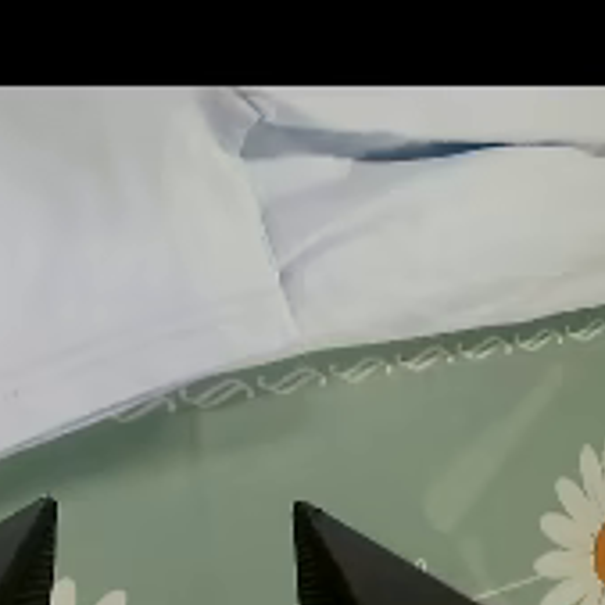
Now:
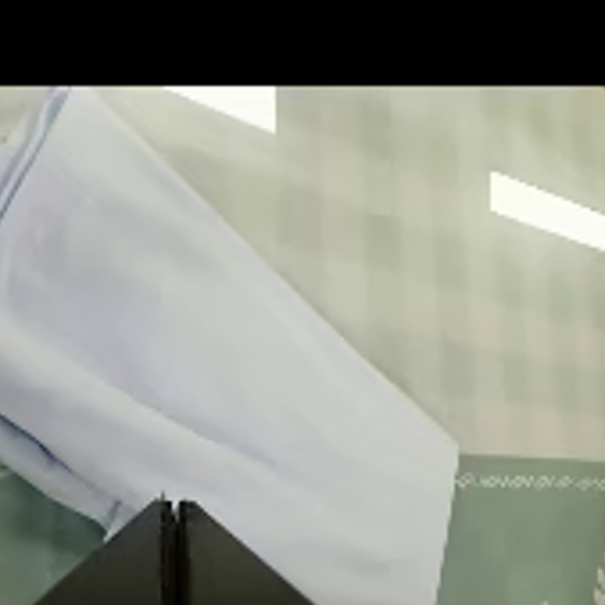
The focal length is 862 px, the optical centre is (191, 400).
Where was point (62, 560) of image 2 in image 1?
[218, 493]
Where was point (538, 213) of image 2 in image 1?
out of view
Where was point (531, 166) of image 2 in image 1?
out of view
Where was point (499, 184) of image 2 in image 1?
out of view
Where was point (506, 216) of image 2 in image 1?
out of view
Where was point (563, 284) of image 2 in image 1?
out of view
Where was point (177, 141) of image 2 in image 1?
out of view
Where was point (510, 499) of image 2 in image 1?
out of view
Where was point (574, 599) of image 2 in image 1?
out of view
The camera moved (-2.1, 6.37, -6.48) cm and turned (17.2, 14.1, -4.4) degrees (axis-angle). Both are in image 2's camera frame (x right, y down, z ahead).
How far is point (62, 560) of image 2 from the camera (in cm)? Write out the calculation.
Match in image 1: (218, 493)
Lens distortion: small
Without the rotation = (218, 493) rotated by (-17.2, -14.1, 4.4) degrees = (-24, 773)
Parallax in y = 773 - 560 = 213 px
Pixels from centre = 773 - 400 = 373 px
Depth = (focal length × move down - pixels from centre × move ahead) / parallax = (862 × 6.37 - 373 × (-6.48)) / 213 = (5490.94 - (-2417.04)) / 213 = 7907.98 / 213 = 37.1 cm
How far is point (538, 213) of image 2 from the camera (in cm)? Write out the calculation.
Match in image 1: out of view, so can't triangulate
Depth ≈ 68.4 cm
